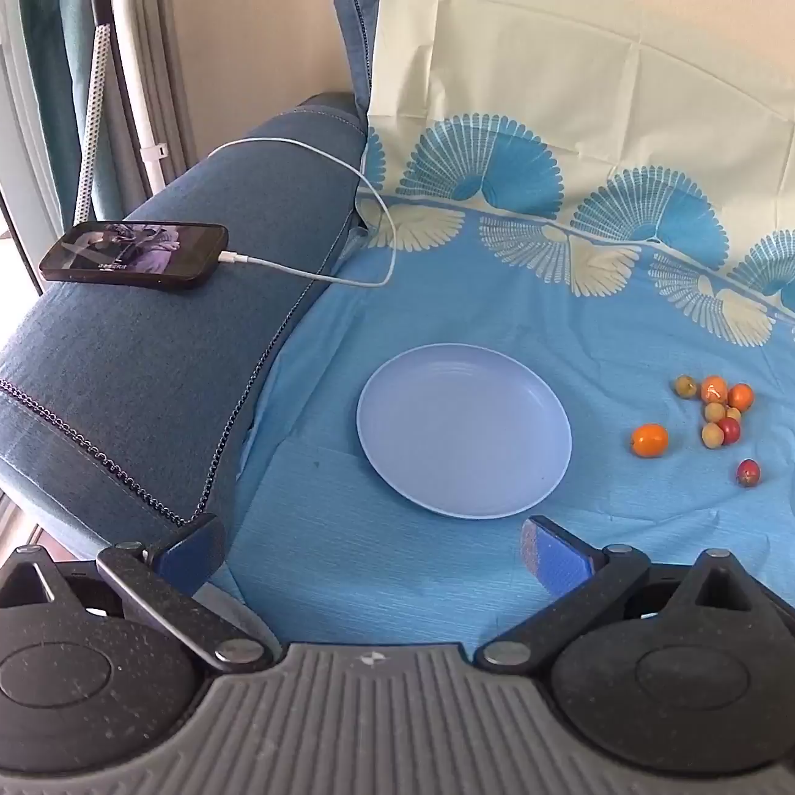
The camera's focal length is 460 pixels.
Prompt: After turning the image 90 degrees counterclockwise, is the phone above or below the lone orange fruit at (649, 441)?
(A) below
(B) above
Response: A

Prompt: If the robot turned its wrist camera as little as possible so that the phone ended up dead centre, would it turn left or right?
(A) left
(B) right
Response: A

